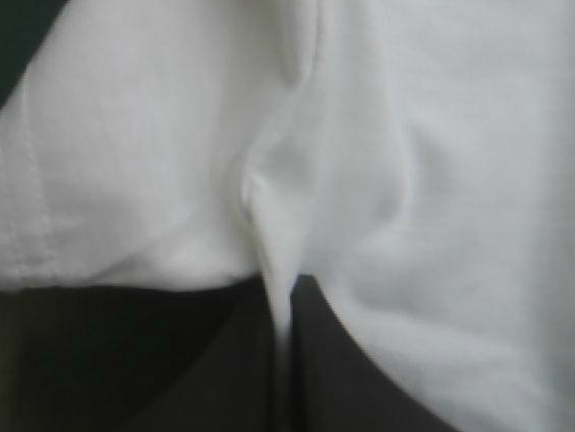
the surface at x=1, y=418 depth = 4.5 inches
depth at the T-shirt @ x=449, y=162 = 4.9 inches
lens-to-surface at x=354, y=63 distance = 4.7 inches
